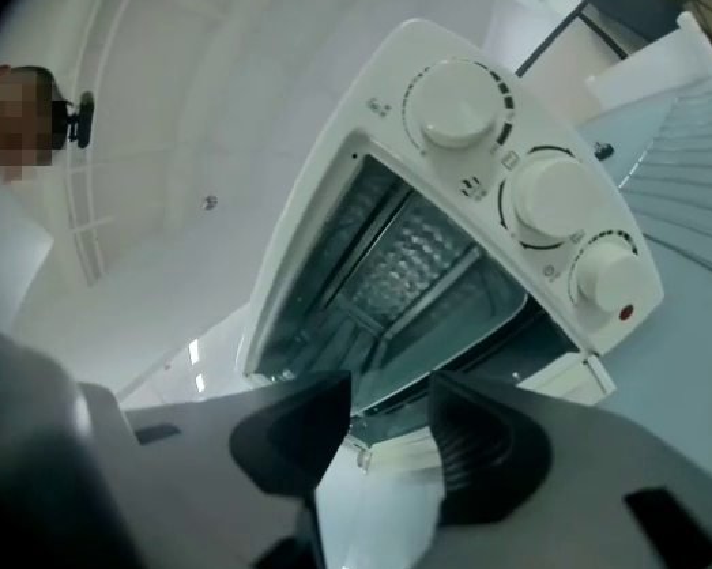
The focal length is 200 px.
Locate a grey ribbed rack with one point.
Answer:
(709,169)

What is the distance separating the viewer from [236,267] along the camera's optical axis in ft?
9.728

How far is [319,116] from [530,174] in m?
4.381

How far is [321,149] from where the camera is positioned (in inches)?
4.03

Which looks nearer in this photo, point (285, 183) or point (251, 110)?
point (251, 110)

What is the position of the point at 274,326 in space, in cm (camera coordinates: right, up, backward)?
(-8.6, -4.4, -21.3)

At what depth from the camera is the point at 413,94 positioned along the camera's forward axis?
0.071 m

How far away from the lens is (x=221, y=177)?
2.612 m

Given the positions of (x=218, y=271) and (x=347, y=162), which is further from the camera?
(x=218, y=271)

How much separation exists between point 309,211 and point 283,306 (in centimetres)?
10.4

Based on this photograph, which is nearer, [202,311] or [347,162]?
[347,162]

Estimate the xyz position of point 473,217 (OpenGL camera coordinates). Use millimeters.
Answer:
(58, 33, -88)

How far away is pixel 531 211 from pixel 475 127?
0.147ft

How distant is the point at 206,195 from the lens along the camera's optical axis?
8.515ft

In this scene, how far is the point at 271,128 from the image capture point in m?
2.655

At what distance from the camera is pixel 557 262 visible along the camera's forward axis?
77 millimetres

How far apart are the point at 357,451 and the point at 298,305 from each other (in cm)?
24.9

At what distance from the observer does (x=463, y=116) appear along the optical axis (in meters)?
0.063
